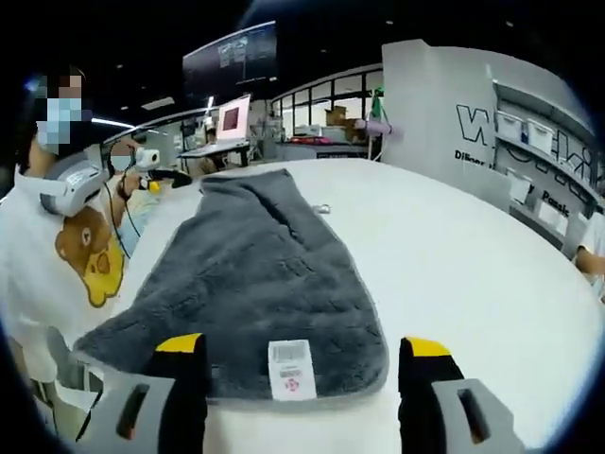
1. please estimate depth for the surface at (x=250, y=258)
about 25.4 cm
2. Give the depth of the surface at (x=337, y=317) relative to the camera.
about 17.0 cm
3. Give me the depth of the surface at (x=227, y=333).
about 15.0 cm
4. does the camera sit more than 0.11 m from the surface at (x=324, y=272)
yes
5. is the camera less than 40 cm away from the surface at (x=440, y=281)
yes
